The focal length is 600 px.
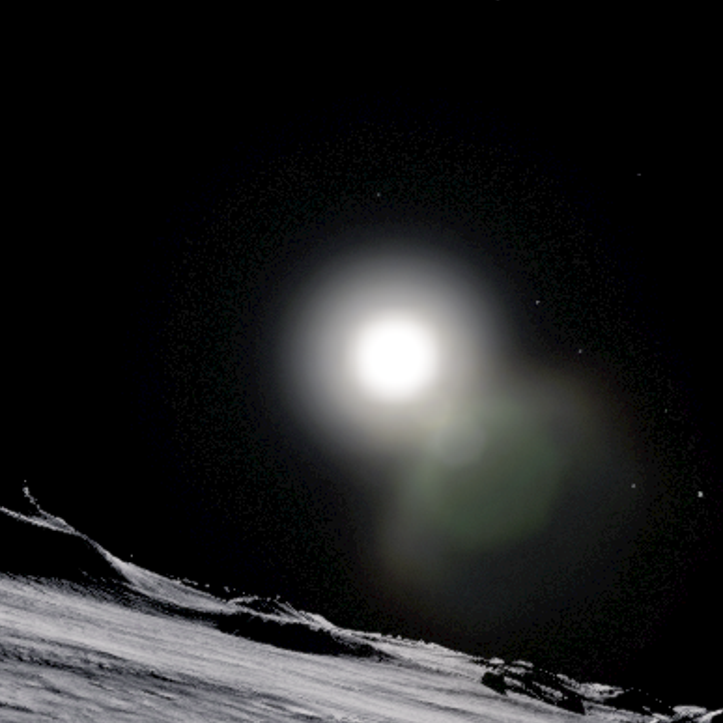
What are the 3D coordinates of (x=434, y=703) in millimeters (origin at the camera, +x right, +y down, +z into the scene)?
(3994, 18536, 29832)

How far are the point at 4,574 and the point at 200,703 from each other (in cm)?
4370

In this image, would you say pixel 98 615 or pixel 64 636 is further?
pixel 98 615

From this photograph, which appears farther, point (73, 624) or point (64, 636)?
point (73, 624)

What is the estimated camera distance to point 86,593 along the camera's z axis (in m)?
53.2

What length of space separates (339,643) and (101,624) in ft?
110

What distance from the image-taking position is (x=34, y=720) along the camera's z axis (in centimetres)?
932

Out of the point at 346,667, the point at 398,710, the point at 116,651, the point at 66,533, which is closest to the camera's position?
the point at 116,651

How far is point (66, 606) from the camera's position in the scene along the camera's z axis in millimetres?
38237

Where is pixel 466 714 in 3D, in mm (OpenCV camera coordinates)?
(5286, 17820, 27518)

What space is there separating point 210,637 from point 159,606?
20569 mm

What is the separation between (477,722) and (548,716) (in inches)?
783

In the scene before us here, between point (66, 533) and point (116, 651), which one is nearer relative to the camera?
point (116, 651)

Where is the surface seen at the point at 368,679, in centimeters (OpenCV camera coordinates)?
(66, 2096, 3698)

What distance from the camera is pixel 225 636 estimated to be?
47801 millimetres

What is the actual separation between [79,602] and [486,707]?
98.6 ft

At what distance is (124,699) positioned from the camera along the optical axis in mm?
12450

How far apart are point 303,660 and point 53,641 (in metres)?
25.0

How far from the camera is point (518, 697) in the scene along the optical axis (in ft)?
162

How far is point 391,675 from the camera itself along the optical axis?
45.9 metres

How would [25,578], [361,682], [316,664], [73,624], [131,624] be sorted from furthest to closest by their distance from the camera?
[25,578] > [316,664] > [131,624] > [361,682] > [73,624]

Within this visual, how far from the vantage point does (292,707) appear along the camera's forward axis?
16737 mm

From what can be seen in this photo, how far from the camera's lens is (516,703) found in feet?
147
